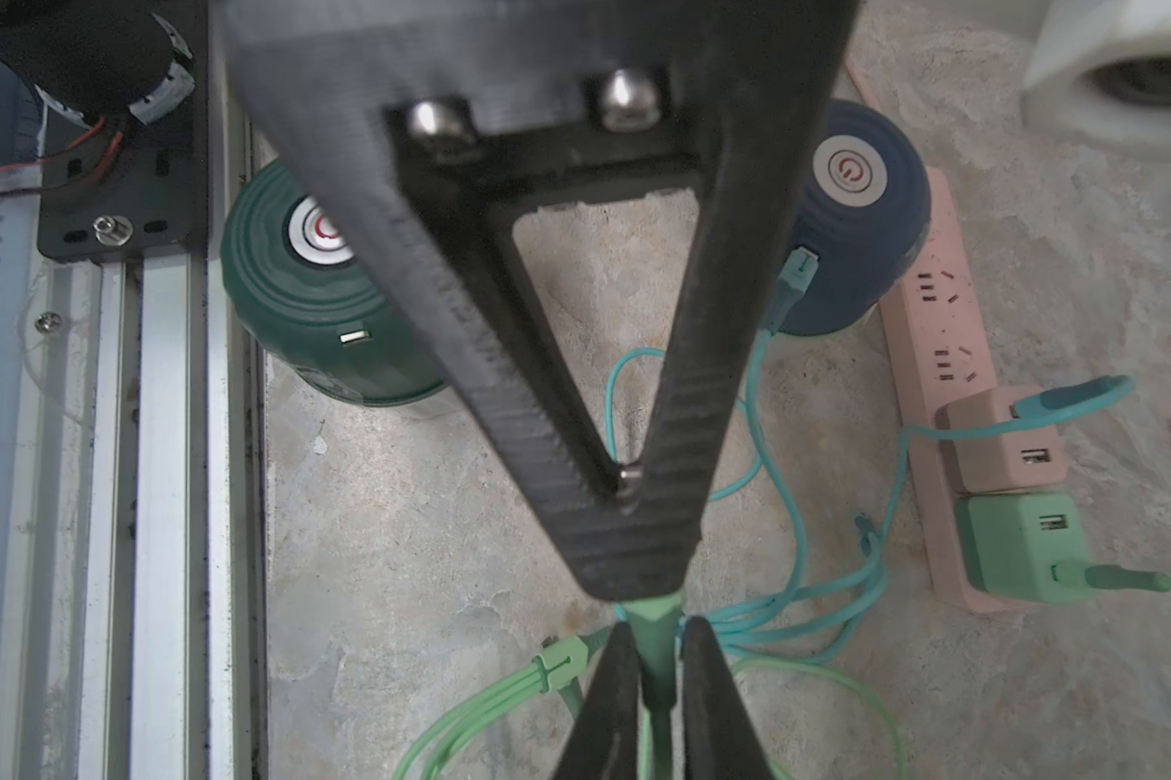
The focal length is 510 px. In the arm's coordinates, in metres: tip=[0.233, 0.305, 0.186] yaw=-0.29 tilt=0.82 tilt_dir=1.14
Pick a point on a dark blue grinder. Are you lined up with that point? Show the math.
Dark blue grinder: at (860, 222)
Spot straight below the gripper: (660, 643)
Error right in the image: about 0.084 m
Error up in the image: about 0.125 m
Image right, in the arm's axes = (cos(yaw), sin(yaw)) = (cos(-0.29), sin(-0.29)) = (0.958, -0.286)
Image up, in the arm's axes = (-sin(yaw), cos(yaw)) = (0.286, 0.958)
Move = error right * image right + error up * image up = 0.084 * (0.958, -0.286) + 0.125 * (0.286, 0.958) = (0.116, 0.096) m
Target = tip + move = (0.233, 0.305) + (0.116, 0.096) = (0.349, 0.401) m
Distance to move = sqrt(0.116^2 + 0.096^2) = 0.151 m
Lined up (within 0.02 m)? 0.151 >= 0.02, so no
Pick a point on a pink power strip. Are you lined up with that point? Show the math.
Pink power strip: at (938, 340)
Spot straight below the gripper: (660, 643)
Error right in the image: about 0.175 m
Error up in the image: about 0.117 m
Image right, in the arm's axes = (cos(yaw), sin(yaw)) = (cos(-0.29), sin(-0.29)) = (0.958, -0.286)
Image up, in the arm's axes = (-sin(yaw), cos(yaw)) = (0.286, 0.958)
Move = error right * image right + error up * image up = 0.175 * (0.958, -0.286) + 0.117 * (0.286, 0.958) = (0.201, 0.062) m
Target = tip + move = (0.233, 0.305) + (0.201, 0.062) = (0.434, 0.367) m
Distance to move = sqrt(0.201^2 + 0.062^2) = 0.210 m
Lined up (within 0.02 m)? 0.210 >= 0.02, so no
